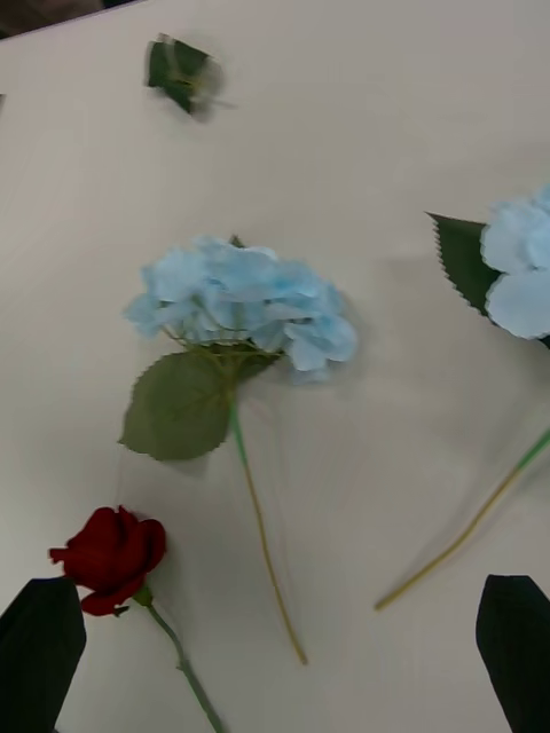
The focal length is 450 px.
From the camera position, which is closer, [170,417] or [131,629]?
[170,417]

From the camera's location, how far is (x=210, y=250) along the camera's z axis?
286 millimetres

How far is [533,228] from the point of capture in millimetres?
200

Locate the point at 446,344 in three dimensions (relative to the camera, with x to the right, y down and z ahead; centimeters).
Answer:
(11.2, -1.5, 28.5)

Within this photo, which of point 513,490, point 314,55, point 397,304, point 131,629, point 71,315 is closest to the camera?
point 513,490

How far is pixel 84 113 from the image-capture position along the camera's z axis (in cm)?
46.3

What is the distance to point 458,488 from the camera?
27.8 centimetres

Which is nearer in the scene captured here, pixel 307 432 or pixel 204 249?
pixel 204 249

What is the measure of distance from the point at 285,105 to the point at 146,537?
0.36 metres

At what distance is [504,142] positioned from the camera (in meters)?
0.27

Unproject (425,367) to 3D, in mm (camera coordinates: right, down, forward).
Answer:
(101, -1, 291)

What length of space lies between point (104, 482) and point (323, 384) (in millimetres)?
242

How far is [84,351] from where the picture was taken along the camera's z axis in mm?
448

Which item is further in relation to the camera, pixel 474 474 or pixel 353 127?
pixel 353 127

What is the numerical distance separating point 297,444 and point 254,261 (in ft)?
0.45

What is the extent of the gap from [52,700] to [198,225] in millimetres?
353

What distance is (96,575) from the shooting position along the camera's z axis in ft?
1.15

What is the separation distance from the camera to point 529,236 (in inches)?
7.81

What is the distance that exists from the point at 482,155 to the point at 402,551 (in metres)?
0.26

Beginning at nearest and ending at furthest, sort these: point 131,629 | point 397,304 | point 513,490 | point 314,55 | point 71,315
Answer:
point 513,490
point 397,304
point 314,55
point 131,629
point 71,315

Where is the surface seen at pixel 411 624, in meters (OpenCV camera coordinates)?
(0.092, 0.166, 0.289)

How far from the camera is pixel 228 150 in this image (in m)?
0.37

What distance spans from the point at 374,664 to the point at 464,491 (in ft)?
0.44
